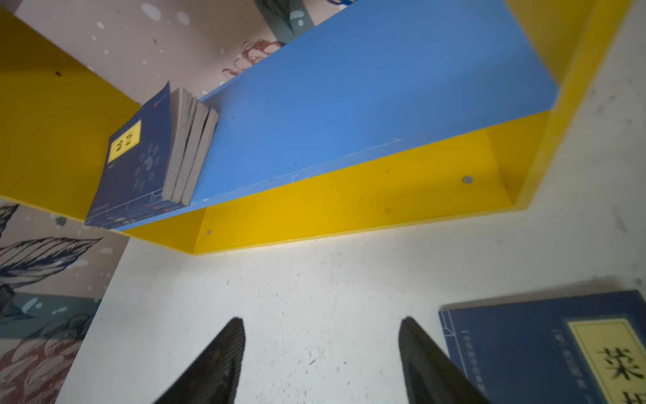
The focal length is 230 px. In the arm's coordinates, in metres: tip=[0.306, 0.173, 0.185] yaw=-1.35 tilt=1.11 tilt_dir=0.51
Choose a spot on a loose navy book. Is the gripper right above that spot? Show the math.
Loose navy book: pixel (524, 349)
Spot straight below the gripper: (408, 340)
Error right in the image ≈ 0.087 m
Error up in the image ≈ -0.008 m
Image right, in the arm's axes = (cos(yaw), sin(yaw)) = (cos(-1.35), sin(-1.35)) = (0.219, -0.976)
Image up, in the arm's axes = (-sin(yaw), cos(yaw)) = (0.976, 0.219)
Move = error right · image right + error up · image up = 0.087 · (0.219, -0.976) + (-0.008) · (0.976, 0.219) = (0.011, -0.087) m
Goal = tip + move = (0.306, 0.173) + (0.011, -0.087) = (0.317, 0.086) m
Distance to move = √(0.011² + (-0.087)²) = 0.088 m
Lined up (within 0.02 m)? 0.088 ≥ 0.02, so no
